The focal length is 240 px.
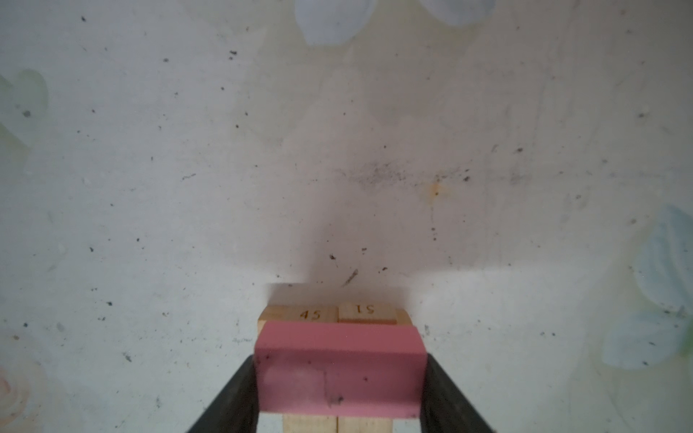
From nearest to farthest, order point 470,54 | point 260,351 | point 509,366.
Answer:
point 260,351 < point 470,54 < point 509,366

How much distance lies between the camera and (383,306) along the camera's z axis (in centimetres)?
12.6

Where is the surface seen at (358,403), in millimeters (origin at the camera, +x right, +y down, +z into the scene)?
(7, 59, 88)

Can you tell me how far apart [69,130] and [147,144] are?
0.038 meters

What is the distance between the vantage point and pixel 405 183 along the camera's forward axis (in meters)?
0.120

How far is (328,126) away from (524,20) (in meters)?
0.097

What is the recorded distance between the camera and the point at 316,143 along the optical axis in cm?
11.8

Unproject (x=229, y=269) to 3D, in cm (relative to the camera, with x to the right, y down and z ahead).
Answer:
(-5.9, 2.0, 12.8)

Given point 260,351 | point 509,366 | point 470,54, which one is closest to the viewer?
point 260,351

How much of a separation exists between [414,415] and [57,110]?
20.3 cm

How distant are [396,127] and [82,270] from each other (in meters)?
0.179

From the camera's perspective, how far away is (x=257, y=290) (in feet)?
0.426

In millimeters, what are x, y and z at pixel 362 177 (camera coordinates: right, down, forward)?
(11, -24, 120)

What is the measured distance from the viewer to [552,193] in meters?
0.119

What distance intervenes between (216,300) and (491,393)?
161 millimetres

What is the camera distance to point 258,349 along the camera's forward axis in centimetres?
8.6

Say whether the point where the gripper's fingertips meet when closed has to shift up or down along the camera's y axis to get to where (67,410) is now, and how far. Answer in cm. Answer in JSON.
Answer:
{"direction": "down", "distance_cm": 5.0}

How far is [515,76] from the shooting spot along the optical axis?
112 millimetres

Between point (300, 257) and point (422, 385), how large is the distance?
76 millimetres

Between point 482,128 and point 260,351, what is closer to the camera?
point 260,351

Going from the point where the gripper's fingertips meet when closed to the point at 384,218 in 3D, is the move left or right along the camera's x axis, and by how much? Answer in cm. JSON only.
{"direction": "right", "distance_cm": 2.3}

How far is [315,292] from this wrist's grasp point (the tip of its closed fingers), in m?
0.042

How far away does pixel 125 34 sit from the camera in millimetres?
112

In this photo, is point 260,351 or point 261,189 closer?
point 260,351

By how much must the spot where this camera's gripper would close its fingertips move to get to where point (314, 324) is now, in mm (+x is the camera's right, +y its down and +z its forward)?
(-9, -16, 0)

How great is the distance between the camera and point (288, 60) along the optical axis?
112 millimetres

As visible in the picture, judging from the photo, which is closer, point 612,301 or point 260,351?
point 260,351
